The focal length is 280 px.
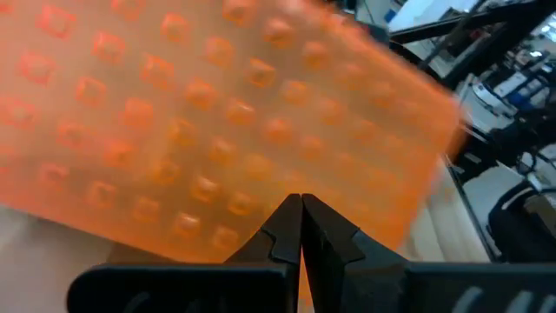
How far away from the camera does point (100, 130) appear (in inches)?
4.57

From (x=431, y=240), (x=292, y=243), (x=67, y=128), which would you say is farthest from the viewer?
(x=431, y=240)

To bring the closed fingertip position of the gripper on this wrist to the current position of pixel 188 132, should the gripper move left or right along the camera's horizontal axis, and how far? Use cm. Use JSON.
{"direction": "left", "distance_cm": 4.9}

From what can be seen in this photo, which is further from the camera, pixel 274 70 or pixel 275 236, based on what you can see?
pixel 274 70

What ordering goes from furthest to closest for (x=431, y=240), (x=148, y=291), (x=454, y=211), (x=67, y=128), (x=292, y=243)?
(x=454, y=211)
(x=431, y=240)
(x=67, y=128)
(x=292, y=243)
(x=148, y=291)

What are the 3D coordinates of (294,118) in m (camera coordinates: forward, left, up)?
(0.125, -0.007, 0.018)

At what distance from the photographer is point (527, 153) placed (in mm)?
643

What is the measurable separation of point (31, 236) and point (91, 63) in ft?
0.344

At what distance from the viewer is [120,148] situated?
11.8cm

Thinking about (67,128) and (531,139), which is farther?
(531,139)

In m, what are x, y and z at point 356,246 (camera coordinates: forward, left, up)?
(0.065, -0.018, -0.020)

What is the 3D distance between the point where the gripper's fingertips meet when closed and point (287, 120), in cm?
4.0

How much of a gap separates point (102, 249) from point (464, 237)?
0.407m

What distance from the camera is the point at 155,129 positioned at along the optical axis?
0.118 m

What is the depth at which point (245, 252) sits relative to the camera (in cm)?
6.3

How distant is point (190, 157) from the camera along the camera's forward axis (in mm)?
122

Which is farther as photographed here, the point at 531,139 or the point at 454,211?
the point at 531,139

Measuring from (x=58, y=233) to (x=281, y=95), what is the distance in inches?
5.74

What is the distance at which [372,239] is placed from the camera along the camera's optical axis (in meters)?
0.069

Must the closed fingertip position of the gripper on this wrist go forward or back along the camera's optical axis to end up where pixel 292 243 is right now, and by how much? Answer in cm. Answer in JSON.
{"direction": "back", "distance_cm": 4.2}

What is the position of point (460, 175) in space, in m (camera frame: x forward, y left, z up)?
(0.699, -0.452, -0.041)

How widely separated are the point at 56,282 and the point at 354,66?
0.180m

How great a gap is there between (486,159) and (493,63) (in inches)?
10.01

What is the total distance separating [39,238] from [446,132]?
21.8 centimetres

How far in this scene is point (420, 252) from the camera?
0.992 feet

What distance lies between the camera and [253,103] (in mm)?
121

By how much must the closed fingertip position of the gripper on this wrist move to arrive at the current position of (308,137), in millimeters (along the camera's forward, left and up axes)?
(19, -3, 29)
